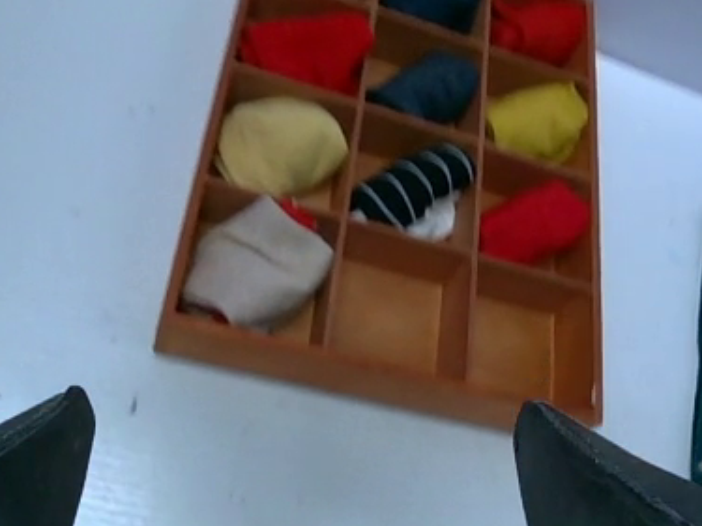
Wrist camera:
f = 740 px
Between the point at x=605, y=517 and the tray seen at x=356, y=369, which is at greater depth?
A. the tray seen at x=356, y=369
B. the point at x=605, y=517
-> A
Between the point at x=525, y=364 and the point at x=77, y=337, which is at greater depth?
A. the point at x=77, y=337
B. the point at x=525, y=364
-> B
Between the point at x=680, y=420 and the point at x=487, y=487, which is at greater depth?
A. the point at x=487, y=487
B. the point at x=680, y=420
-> B
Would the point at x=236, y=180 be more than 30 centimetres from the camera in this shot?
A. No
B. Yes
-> B
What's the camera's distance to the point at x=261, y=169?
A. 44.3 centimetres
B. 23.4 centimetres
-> A
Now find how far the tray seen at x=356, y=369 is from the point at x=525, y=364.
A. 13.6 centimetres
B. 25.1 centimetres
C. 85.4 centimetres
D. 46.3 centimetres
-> A
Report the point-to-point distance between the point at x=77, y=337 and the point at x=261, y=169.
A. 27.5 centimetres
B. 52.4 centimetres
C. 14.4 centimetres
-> C
